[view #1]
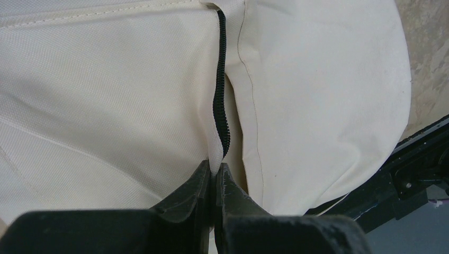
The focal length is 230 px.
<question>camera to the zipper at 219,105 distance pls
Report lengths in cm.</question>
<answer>16.6</answer>
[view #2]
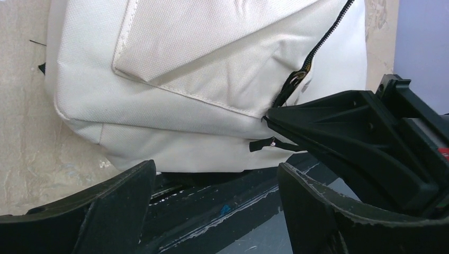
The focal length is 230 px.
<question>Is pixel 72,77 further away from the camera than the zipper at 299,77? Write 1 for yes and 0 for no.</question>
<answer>0</answer>
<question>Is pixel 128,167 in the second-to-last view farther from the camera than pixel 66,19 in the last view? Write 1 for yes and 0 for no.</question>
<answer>1</answer>
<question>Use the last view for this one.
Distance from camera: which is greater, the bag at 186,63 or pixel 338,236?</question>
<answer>bag at 186,63</answer>
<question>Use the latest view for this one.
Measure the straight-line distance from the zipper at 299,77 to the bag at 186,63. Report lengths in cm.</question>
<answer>10.5</answer>
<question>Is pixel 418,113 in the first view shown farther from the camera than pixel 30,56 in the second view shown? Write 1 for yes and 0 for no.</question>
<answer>1</answer>
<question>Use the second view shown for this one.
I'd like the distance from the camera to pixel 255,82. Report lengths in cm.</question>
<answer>19.0</answer>
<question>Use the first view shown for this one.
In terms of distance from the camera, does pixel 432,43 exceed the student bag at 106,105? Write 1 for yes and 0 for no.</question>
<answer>1</answer>
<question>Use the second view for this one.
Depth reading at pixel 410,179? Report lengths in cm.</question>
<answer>12.7</answer>
